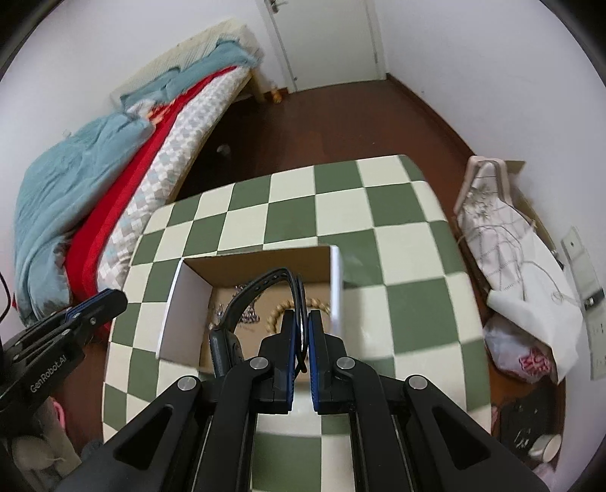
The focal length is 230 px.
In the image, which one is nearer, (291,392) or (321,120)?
(291,392)

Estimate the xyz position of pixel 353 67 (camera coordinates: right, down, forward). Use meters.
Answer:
(0.479, -1.744, 1.573)

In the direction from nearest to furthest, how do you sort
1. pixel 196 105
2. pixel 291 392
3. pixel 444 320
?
pixel 291 392, pixel 444 320, pixel 196 105

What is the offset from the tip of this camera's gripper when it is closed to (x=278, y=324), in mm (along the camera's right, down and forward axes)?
(-27, 40, 126)

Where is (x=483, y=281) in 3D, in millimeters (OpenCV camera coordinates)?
(513, 67, 510)

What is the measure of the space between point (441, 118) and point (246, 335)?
4.870 feet

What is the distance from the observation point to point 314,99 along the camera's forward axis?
1623 mm

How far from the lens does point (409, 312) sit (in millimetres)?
230

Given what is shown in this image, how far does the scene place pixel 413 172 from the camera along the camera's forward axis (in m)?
0.333

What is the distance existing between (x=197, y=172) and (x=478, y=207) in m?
1.549

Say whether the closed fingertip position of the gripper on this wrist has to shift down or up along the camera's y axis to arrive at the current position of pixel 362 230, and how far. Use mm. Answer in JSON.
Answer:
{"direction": "up", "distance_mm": 72}

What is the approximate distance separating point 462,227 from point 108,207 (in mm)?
1018

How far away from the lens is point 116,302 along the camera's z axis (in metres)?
0.136

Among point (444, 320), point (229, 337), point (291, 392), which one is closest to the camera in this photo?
point (291, 392)

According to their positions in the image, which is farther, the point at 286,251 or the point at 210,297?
the point at 210,297

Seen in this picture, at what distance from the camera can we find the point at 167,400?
0.163 feet

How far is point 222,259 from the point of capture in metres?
0.246

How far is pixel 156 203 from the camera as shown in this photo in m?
0.535

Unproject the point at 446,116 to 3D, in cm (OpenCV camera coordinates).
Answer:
(83.1, -80.7, 96.7)

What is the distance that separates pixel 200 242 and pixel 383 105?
163.3cm

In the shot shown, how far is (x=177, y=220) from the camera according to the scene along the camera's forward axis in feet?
1.368

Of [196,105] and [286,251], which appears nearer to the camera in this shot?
[286,251]

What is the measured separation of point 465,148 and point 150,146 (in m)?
1.397

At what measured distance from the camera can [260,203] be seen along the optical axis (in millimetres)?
374

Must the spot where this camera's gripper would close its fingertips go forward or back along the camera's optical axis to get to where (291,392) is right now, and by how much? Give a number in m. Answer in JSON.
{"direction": "back", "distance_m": 0.065}

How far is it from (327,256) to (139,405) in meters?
0.349

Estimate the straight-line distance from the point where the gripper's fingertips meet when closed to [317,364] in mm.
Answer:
55
